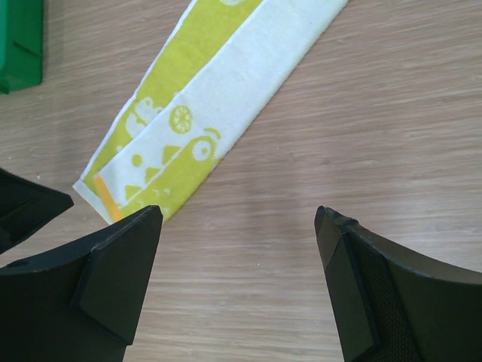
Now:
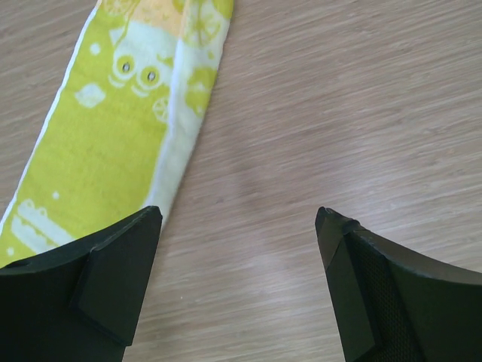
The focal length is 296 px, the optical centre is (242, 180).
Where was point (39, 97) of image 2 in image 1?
[150, 30]
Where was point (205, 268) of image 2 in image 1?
[294, 236]
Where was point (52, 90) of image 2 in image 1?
[164, 23]
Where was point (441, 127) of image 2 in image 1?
out of view
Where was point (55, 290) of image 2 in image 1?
on the gripper
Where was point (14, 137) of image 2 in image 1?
[118, 67]
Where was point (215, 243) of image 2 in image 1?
[310, 210]
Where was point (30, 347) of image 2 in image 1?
on the gripper
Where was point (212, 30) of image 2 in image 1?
out of view
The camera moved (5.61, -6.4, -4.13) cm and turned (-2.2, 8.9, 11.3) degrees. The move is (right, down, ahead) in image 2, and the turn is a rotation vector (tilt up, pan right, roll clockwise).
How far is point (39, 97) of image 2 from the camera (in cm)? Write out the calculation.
Same point in image 1: (150, 30)
Lens distortion: small
With the camera's turn undone = (150, 30) rotated by (2.2, -8.9, -11.3) degrees = (62, 32)
Parallax in y = 32 - 97 = -65 px
Pixels from centre = 32 - 180 = -148 px
Depth = (focal length · move down - pixels from centre · move ahead) / parallax = (296 · (-6.4) - (-148) · (-4.13)) / (-65) = (-1894.4 - 611.24) / (-65) = -2505.64 / (-65) = 38.5 cm
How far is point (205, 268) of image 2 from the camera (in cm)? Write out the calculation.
Same point in image 1: (294, 236)
Lens distortion: small
With the camera's turn undone = (294, 236) rotated by (2.2, -8.9, -11.3) degrees = (256, 217)
Parallax in x = 256 - 205 = 51 px
Pixels from centre = 256 - 242 = 14 px
Depth = (focal length · move right - pixels from centre · move ahead) / parallax = (296 · 5.61 - 14 · (-4.13)) / 51 = (1660.56 - (-57.82)) / 51 = 1718.38 / 51 = 33.7 cm
